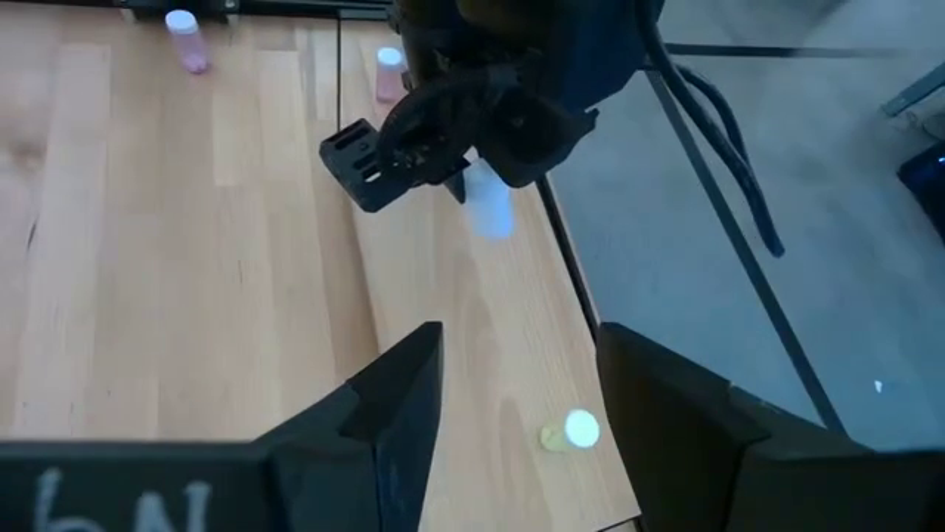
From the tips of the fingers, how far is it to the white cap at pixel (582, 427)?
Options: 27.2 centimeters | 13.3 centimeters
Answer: 27.2 centimeters
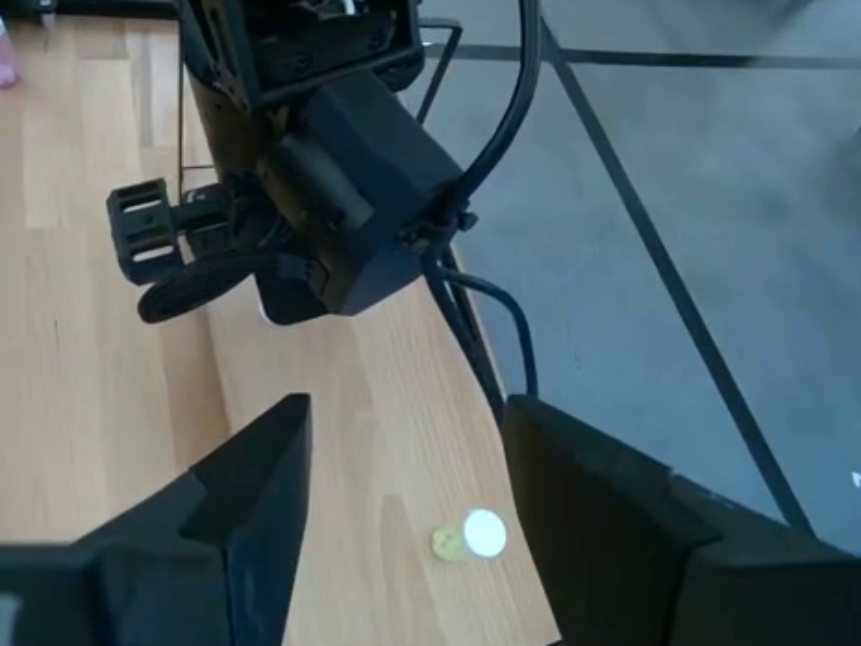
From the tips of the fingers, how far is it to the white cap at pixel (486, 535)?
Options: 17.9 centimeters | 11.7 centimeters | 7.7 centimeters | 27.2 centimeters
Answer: 27.2 centimeters
